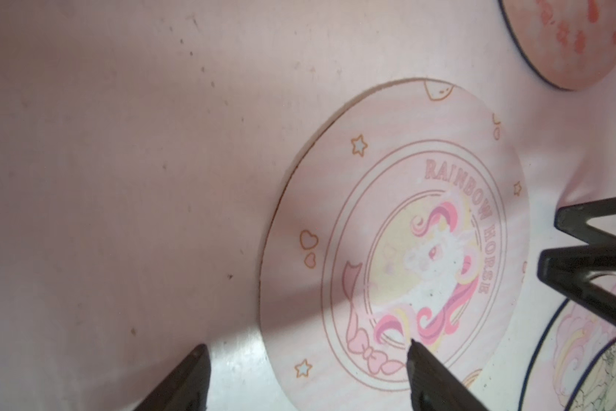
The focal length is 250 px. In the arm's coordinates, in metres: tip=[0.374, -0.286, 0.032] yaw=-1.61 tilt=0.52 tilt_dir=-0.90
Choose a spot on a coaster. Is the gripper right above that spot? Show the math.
Coaster: at (397, 242)
Going straight down, the gripper lands at: (290, 335)
Gap right in the picture ≈ 0.057 m
Gap up in the picture ≈ 0.034 m
Picture right, in the arm's axes = (cos(yaw), sin(yaw)) = (cos(-1.61), sin(-1.61)) = (-0.039, -0.999)
Picture up, in the arm's axes = (-sin(yaw), cos(yaw)) = (0.999, -0.039)
Move = gap right × picture right + gap up × picture up = 0.057 × (-0.039, -0.999) + 0.034 × (0.999, -0.039) = (0.032, -0.058) m
New position = tip + move = (0.374, -0.286) + (0.032, -0.058) = (0.406, -0.344) m
Length of the move = √(0.032² + (-0.058)²) = 0.066 m
Lined up (within 0.02 m)? 0.066 ≥ 0.02, so no
